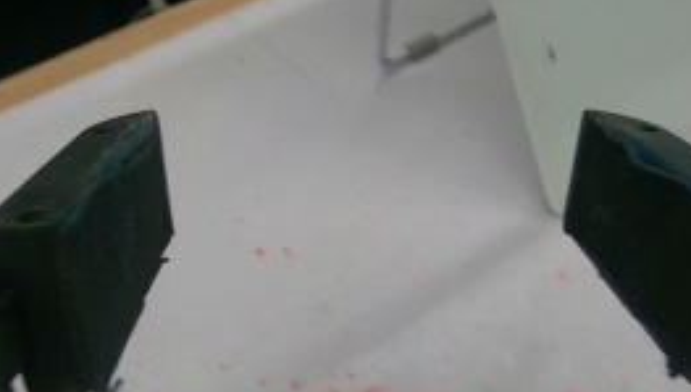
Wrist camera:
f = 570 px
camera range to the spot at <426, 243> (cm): 23.3
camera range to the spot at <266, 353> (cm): 20.9
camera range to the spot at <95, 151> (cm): 9.1
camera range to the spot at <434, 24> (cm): 35.7
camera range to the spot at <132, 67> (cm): 37.9
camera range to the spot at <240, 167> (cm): 28.7
